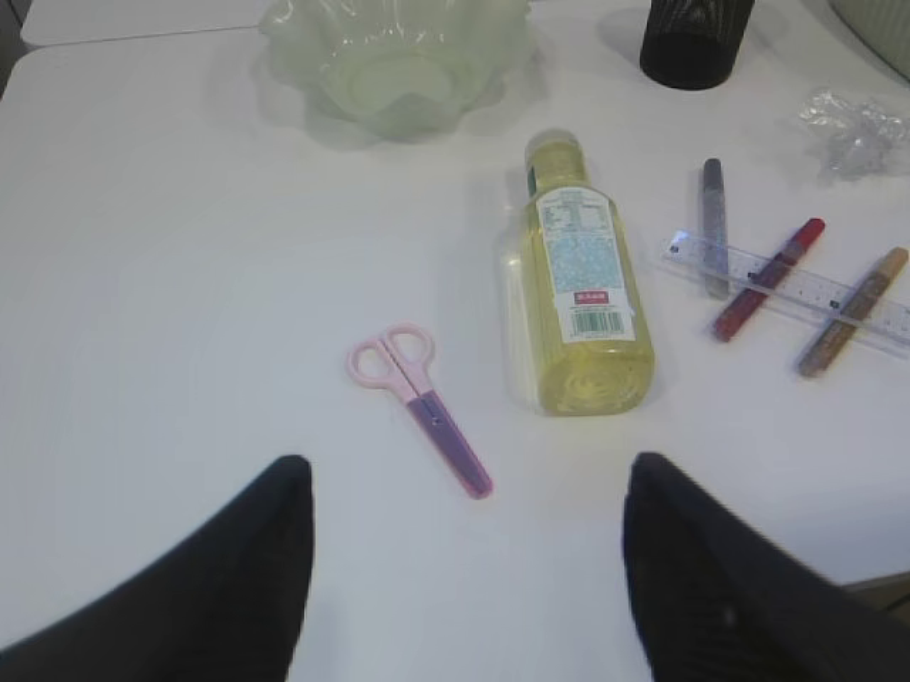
After a vertical flip (top swapped with bottom), which half of the image would the bottle at pixel (592,351) be in, right or left?
right
To touch the bottle at pixel (592,351) and then the pink scissors, should the gripper travel to the left or right?
left
